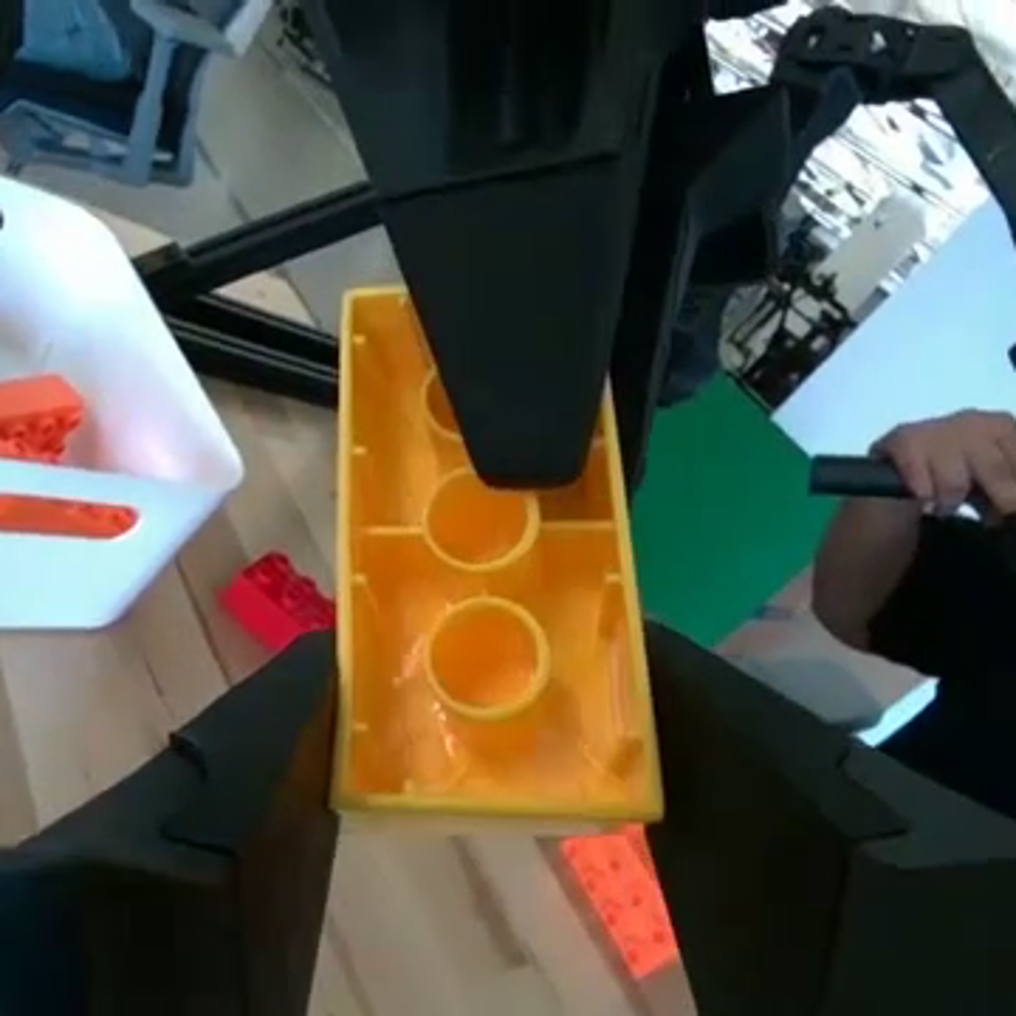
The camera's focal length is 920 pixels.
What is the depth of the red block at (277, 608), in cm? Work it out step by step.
True size ~ 3.5 cm
Endpoints: (251, 634), (307, 579)
Size in pixels = sqrt((307 - 251)**2 + (634 - 579)**2) = 78 px
Depth = focal length * true size / size in pixels = 920 * 3.5 / 78 = 41.3 cm
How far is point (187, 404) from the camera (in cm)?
36.1
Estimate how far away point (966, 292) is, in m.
1.398
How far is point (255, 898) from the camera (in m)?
0.067
